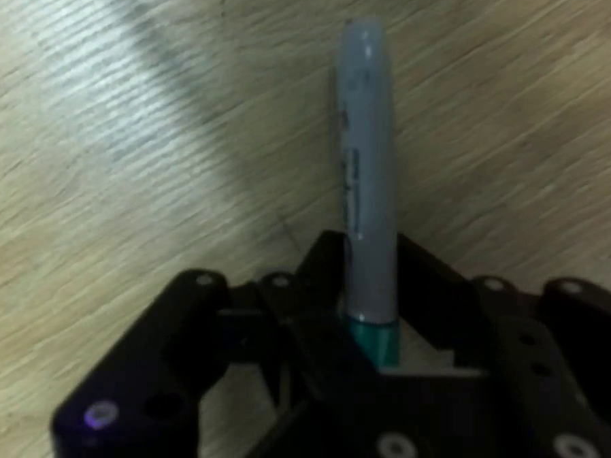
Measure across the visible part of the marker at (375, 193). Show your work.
True span ≈ 1.5 cm
Edge pixels: (345, 195), (395, 193)
Span in pixels = √((395 - 345)² + (195 - 193)²) = 50 px
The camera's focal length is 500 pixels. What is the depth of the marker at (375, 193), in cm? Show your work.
Depth = focal length × true span / span in pixels = 500 × 1.5 / 50 = 15.0 cm
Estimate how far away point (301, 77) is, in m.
0.17
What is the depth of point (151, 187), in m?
0.17
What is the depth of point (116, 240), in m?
0.17
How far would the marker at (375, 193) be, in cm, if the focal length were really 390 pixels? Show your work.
Depth = focal length × true span / span in pixels = 390 × 1.5 / 50 = 11.7 cm
